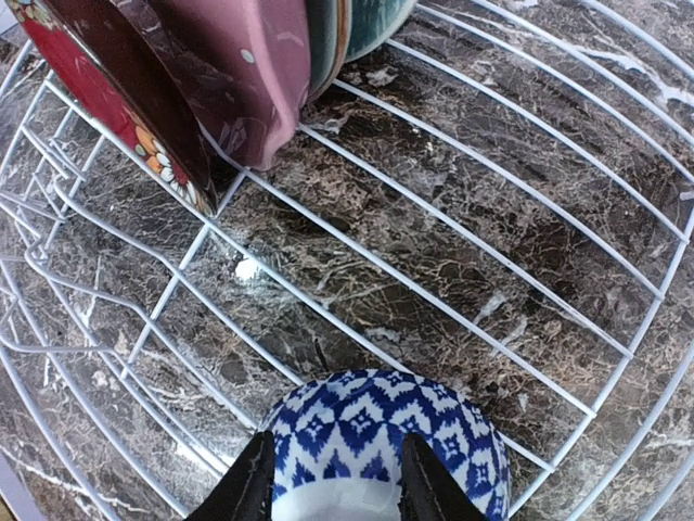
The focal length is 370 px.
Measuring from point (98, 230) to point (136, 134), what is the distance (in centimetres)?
8.2

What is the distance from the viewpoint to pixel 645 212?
14.1 cm

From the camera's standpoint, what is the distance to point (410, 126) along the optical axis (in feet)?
0.57

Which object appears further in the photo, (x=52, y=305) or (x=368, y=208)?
(x=52, y=305)

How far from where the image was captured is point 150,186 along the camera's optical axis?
20.9 cm

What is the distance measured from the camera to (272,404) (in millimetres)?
178

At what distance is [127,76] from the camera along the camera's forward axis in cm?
7.6

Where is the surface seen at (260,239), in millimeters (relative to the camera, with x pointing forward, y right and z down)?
(187, -39, -11)

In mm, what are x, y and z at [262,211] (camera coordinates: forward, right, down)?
(188, -38, -26)

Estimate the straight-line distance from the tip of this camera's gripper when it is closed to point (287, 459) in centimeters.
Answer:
2.4

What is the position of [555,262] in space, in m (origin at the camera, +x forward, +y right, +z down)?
(0.152, 0.101, 0.000)

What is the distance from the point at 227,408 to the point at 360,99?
0.18 m

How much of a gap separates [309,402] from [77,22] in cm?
13.5

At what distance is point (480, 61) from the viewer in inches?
6.59

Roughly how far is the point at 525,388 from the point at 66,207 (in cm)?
31.8

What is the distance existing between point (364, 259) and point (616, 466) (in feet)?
0.46

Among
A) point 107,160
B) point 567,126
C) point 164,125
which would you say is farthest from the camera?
point 107,160

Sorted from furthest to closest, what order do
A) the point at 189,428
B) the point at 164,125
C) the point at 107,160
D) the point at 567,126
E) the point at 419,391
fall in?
the point at 107,160 → the point at 189,428 → the point at 567,126 → the point at 419,391 → the point at 164,125

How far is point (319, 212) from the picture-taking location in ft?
0.59

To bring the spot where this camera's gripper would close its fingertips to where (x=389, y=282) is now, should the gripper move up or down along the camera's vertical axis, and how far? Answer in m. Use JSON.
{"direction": "up", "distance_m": 0.042}

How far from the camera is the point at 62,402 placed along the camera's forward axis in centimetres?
21.8

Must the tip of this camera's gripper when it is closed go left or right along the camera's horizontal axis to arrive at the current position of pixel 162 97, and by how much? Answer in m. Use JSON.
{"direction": "left", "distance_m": 0.051}

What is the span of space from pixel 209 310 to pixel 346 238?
0.09 meters

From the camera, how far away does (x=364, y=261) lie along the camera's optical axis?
0.570 ft

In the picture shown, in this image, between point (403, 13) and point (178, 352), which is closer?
point (403, 13)

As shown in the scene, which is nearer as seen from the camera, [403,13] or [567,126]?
[403,13]

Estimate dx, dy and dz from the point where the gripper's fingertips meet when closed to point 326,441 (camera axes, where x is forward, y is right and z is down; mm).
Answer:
(13, -4, 4)
